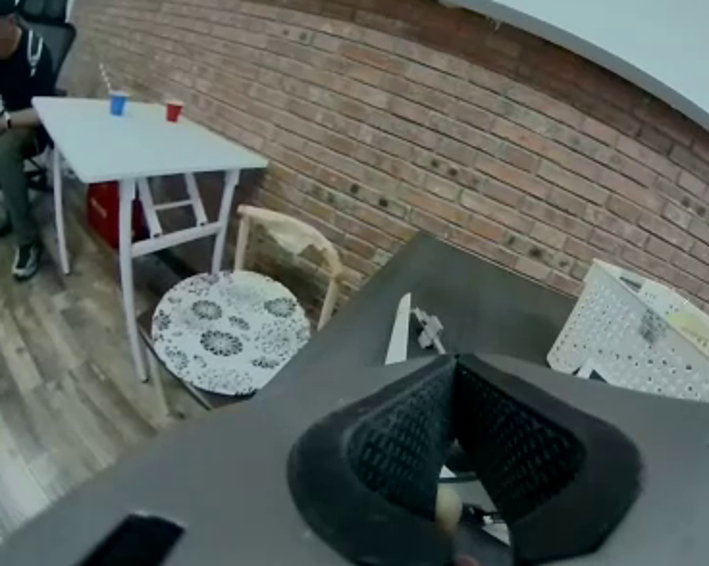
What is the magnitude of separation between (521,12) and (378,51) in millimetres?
448

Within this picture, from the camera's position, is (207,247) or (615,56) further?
(207,247)

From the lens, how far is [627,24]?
301mm

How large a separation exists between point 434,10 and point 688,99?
77.6cm

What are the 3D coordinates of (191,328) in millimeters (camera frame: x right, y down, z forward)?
(-410, 123, 757)

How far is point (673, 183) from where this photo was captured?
0.482 meters

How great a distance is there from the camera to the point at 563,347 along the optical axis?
430 millimetres

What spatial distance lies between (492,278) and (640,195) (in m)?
0.532

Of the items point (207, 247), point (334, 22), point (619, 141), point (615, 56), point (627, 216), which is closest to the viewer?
point (615, 56)

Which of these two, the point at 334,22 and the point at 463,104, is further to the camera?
the point at 334,22

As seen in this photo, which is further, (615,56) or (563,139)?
(563,139)

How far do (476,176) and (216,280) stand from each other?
829 mm

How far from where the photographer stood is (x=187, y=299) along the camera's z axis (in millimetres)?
820

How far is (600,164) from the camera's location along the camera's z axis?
1.877ft

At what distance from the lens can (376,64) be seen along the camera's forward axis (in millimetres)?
741

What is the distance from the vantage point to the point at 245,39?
2.961 ft

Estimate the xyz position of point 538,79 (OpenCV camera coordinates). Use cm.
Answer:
(47.9, -55.5, 55.6)

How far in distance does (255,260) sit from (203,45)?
945 mm

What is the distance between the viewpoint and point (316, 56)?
0.812 m

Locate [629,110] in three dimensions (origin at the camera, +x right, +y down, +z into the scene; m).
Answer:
(0.741, -0.459, 0.467)

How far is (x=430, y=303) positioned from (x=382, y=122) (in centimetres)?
58.7

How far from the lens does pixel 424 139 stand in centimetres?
77.1

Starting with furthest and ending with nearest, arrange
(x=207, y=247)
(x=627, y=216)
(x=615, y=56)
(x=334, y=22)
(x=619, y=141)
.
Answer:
(x=207, y=247) → (x=334, y=22) → (x=627, y=216) → (x=619, y=141) → (x=615, y=56)
